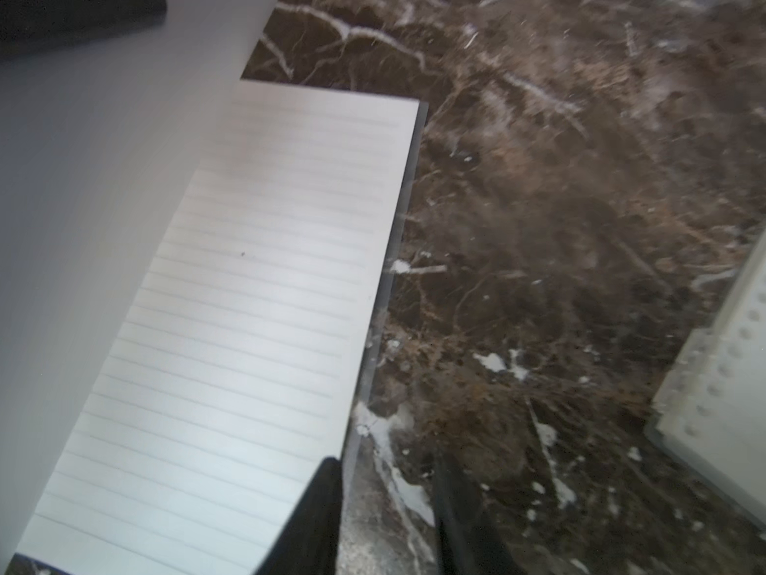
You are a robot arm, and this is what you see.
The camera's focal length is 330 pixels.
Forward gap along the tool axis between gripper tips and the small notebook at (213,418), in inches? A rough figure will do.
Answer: ~2 in.
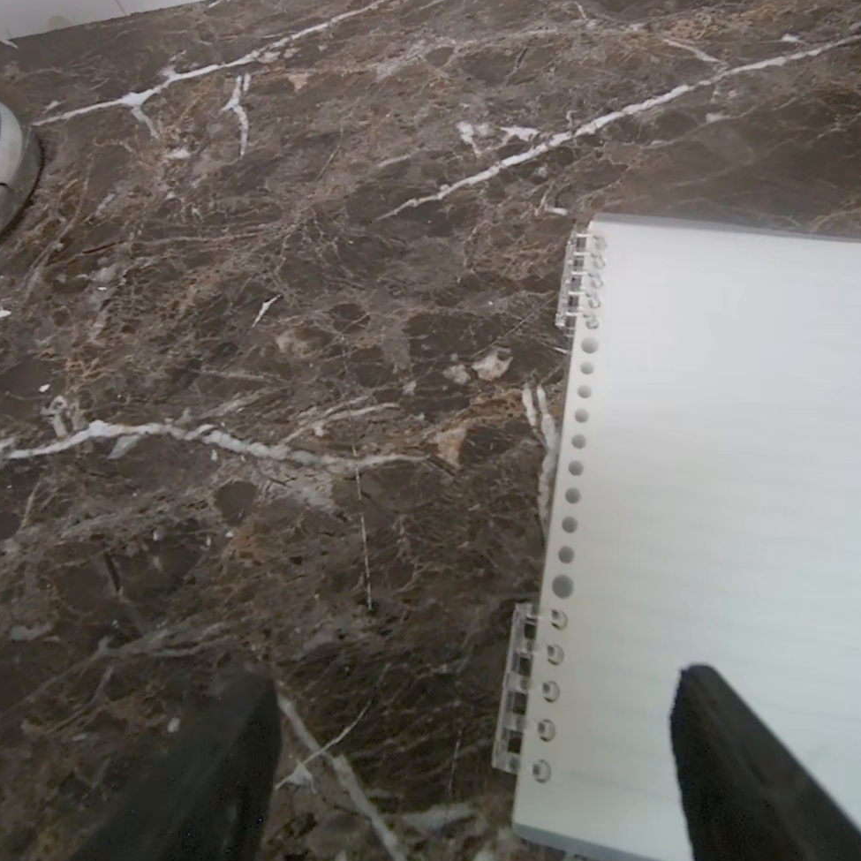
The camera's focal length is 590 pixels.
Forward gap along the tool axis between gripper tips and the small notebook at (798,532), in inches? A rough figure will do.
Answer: ~3 in.
